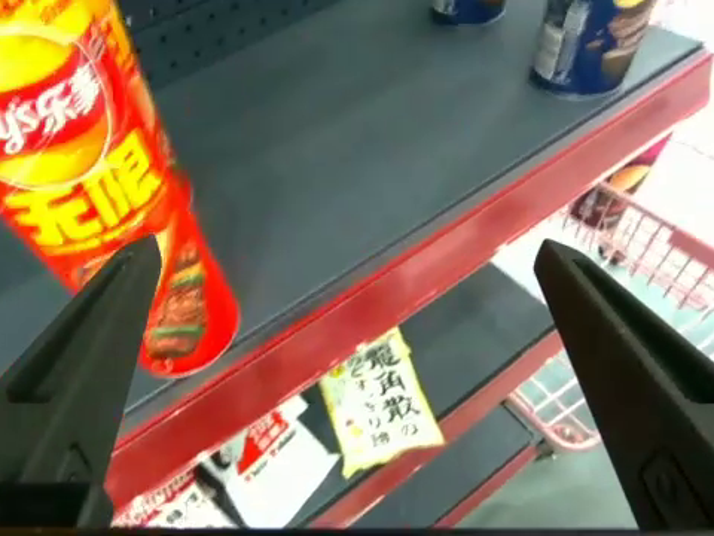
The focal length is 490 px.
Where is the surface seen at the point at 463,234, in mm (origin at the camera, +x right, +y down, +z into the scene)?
(67, -21, 312)

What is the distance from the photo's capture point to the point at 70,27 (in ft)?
0.431

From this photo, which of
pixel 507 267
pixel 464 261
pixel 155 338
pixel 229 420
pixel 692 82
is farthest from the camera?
pixel 507 267

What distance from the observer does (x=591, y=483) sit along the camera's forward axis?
3.498ft

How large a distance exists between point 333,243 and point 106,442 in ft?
0.718

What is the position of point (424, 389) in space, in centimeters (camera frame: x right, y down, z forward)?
(9.3, 16.7, 67.0)

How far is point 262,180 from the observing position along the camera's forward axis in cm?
34.4

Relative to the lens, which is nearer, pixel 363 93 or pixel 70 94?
pixel 70 94

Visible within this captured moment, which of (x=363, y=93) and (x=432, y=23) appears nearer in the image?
(x=363, y=93)

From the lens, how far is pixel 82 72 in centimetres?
13.9

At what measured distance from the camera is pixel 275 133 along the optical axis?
0.378 m

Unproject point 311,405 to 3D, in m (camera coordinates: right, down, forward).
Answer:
(-0.061, 0.189, 0.657)

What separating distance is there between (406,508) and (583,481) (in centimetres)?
40.8

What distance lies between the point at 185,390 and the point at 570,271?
0.204 metres

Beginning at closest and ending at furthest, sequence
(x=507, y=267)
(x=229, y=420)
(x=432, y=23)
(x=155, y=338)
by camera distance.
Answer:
(x=155, y=338) < (x=229, y=420) < (x=432, y=23) < (x=507, y=267)

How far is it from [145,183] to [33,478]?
134mm

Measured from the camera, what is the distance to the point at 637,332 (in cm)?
10.6

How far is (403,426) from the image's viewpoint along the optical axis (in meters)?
0.619

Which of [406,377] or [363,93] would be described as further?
[406,377]

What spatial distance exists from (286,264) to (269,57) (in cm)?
26.1

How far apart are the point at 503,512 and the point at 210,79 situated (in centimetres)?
101.1

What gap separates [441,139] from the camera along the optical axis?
1.148 feet

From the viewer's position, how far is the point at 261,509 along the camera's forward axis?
1.878 feet
